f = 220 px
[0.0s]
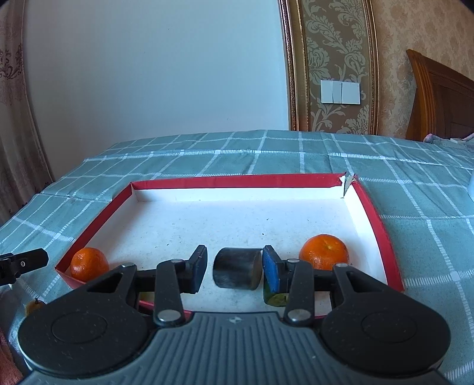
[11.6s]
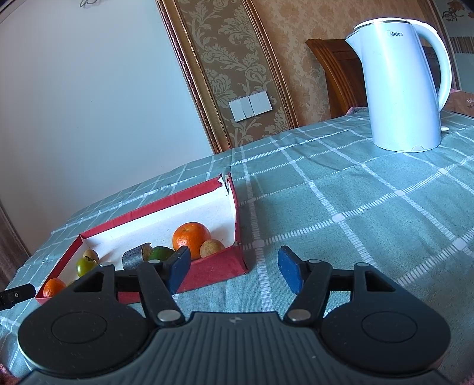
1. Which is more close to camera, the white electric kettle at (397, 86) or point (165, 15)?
the white electric kettle at (397, 86)
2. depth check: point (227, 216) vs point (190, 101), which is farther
point (190, 101)
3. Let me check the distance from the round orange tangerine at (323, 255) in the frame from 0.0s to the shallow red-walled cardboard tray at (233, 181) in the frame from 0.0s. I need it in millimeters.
roughly 167 mm
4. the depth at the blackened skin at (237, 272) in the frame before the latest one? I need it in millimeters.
roughly 145 mm
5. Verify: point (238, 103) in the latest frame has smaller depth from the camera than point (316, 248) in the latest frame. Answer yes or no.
no
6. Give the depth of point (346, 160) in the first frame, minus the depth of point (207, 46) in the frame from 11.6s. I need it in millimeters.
-365 mm
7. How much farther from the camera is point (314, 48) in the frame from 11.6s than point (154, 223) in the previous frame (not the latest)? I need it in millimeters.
586 mm
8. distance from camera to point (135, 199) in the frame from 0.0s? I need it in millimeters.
roughly 325 mm
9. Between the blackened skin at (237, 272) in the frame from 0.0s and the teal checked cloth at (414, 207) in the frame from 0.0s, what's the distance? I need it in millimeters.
roughly 281 mm
